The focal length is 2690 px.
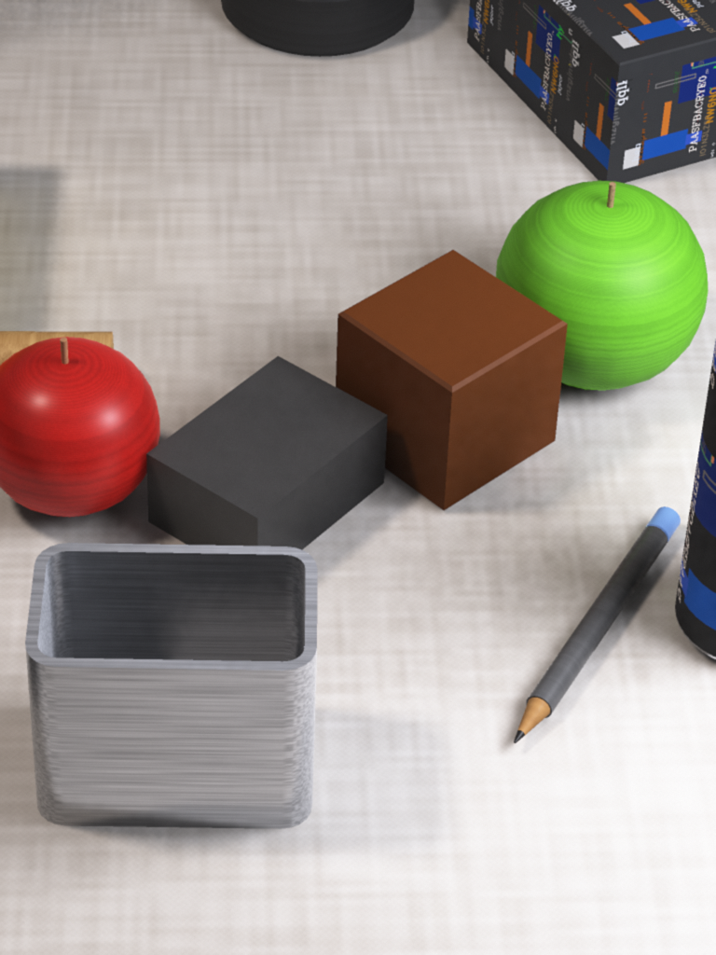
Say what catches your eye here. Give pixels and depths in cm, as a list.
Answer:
- block [268, 463]: 96.2 cm
- pen [598, 619]: 94.2 cm

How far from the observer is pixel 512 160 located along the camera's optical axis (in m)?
1.16

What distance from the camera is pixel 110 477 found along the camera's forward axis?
956 millimetres

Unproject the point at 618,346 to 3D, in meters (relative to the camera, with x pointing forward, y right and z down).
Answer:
(1.006, 0.097, -0.049)

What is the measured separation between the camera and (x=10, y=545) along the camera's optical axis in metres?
0.97

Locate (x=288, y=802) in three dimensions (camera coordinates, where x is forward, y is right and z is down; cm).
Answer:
(87.0, -2.2, 10.5)

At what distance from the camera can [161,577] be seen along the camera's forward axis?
2.867 feet

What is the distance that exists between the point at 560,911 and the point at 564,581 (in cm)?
15.1

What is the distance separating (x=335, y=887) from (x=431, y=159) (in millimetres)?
405

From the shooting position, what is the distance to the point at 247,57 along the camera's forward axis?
121.7cm

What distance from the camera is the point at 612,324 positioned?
3.283 feet

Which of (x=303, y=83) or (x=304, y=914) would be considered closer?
(x=304, y=914)

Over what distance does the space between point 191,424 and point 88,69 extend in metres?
0.29

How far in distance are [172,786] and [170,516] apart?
5.50 inches

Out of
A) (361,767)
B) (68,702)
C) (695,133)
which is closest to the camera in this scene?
(68,702)

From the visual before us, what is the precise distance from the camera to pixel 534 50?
1.17m

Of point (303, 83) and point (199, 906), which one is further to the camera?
point (303, 83)

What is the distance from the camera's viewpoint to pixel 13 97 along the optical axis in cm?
118.7
